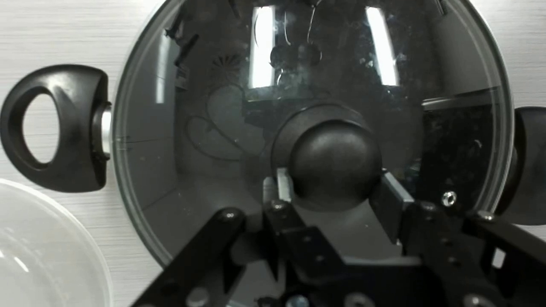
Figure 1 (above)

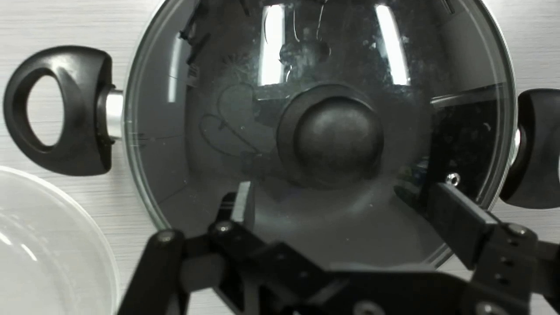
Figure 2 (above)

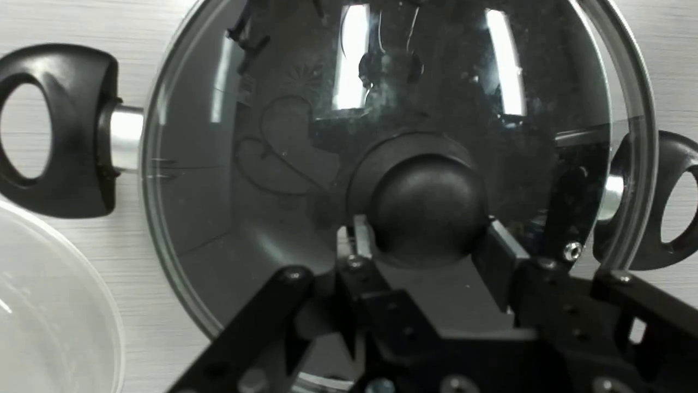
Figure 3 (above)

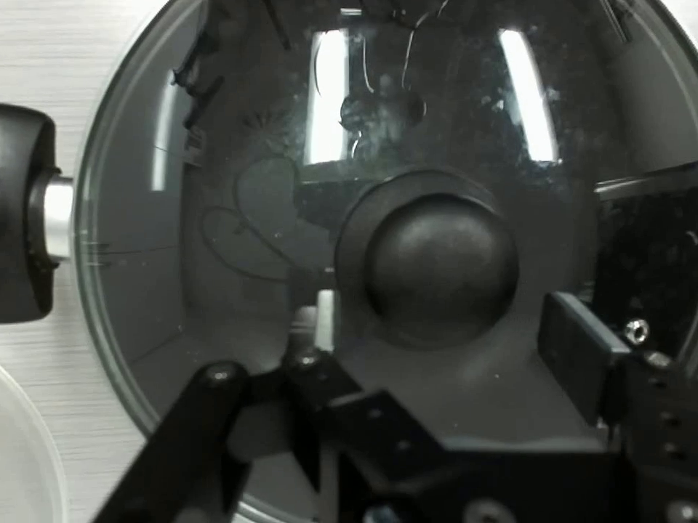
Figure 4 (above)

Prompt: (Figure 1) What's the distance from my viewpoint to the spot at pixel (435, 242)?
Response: 98 mm

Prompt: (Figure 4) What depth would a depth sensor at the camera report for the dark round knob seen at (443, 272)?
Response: 174 mm

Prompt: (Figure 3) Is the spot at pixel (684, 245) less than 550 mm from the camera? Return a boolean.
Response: true

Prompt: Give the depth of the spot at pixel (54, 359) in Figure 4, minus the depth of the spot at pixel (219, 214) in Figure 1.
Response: 193 mm

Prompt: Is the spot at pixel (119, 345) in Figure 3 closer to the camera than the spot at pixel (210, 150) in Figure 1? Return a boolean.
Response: false

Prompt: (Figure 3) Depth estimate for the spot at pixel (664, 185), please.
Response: 217 mm

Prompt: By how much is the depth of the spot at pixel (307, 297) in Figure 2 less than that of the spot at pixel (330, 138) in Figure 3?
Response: 113 mm

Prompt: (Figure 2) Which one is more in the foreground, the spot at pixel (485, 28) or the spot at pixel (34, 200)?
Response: the spot at pixel (485, 28)

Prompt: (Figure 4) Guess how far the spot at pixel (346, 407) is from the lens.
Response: 98 mm

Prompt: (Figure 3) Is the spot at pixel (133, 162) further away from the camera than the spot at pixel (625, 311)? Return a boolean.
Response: true

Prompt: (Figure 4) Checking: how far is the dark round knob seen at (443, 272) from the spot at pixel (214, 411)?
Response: 94 mm

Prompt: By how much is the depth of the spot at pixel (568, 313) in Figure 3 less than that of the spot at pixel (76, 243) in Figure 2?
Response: 220 mm

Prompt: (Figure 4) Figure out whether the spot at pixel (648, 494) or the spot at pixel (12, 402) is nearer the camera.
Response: the spot at pixel (648, 494)

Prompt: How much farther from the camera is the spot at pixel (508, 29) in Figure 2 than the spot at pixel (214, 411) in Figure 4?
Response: 205 mm

